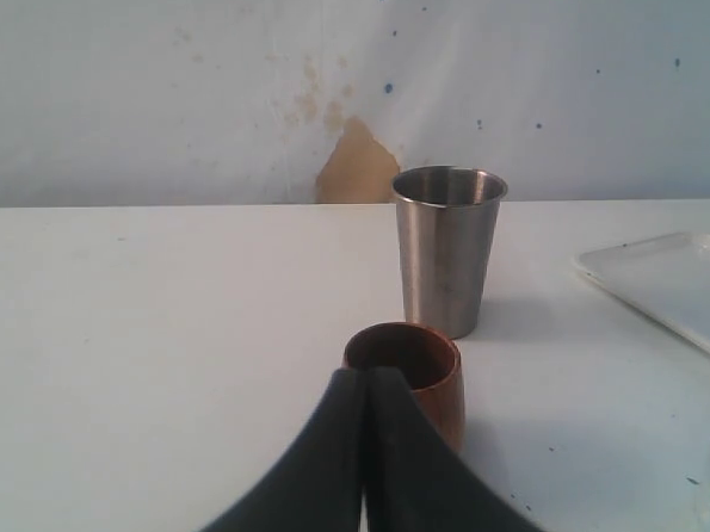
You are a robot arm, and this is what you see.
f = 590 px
Checking: how far is the surface at <326, 245> from my camera right now? Use meters. No need to be exact. Answer in JSON.
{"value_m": 0.64}
Can the camera see the wooden cup right now? Answer in JSON.
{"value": true}
What's the spatial distance between the tumbler seen at <446, 252> and the surface at <600, 344>? Use meters. No need to be exact. Answer in JSON.
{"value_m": 0.15}
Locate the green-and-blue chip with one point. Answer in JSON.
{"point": null}
